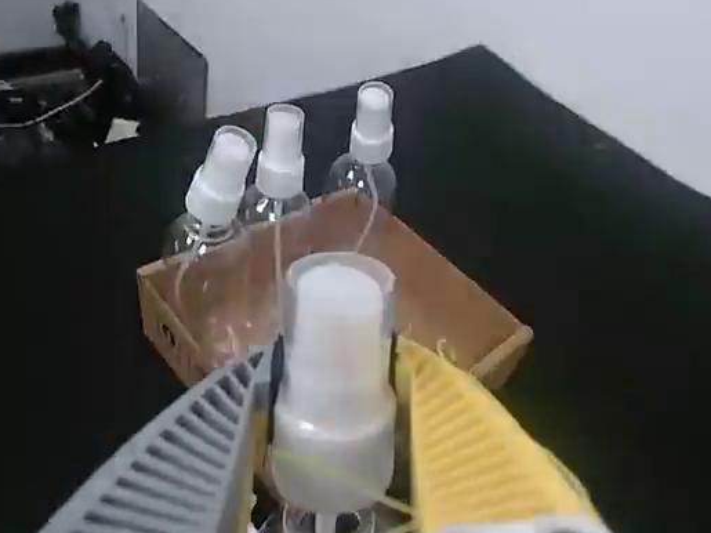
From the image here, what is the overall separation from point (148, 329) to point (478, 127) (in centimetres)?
38.1

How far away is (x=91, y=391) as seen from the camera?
34.7 cm

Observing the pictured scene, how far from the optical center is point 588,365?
417 millimetres

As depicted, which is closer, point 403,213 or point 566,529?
point 566,529

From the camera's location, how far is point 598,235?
51.3 centimetres

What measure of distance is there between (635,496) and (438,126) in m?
0.36

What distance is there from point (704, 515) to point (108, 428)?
330mm

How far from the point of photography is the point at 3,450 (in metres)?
0.32

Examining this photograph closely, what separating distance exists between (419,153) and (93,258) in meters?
0.28

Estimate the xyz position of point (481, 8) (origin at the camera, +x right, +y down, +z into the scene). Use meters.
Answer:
(0.138, -0.282, 0.680)

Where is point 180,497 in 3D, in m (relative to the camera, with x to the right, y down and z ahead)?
(-0.024, 0.031, 0.087)

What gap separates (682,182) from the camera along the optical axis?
586 millimetres

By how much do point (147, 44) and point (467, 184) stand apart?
986 mm

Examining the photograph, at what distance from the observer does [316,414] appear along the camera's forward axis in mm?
119

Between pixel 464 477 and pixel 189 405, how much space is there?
46 millimetres

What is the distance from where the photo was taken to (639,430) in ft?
1.27

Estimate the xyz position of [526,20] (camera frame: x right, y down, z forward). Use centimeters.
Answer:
(17.8, -25.6, 64.4)

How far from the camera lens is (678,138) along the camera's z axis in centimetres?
57.6

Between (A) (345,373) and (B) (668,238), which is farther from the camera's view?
(B) (668,238)

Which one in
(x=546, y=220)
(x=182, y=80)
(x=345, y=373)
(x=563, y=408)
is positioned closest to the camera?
(x=345, y=373)

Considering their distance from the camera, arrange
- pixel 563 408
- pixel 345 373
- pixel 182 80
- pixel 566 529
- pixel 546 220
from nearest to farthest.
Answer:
pixel 566 529, pixel 345 373, pixel 563 408, pixel 546 220, pixel 182 80

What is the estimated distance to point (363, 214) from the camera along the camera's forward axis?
375mm

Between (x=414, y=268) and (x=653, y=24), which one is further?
(x=653, y=24)
